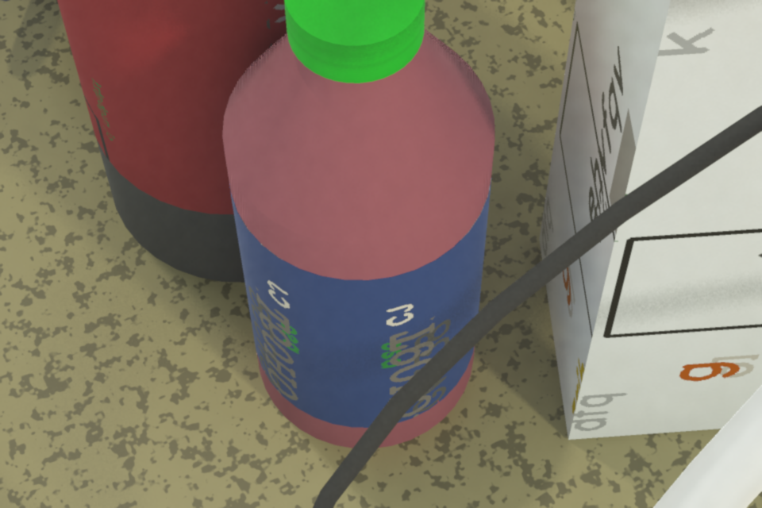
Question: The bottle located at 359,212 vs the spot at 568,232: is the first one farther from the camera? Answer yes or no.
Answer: No

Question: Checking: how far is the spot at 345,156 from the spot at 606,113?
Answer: 6 cm

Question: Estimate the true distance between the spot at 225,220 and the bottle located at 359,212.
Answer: 11 cm

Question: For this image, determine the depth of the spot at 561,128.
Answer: 44 cm

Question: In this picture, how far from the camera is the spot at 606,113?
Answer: 37 cm

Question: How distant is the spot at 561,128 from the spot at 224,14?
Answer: 11 cm

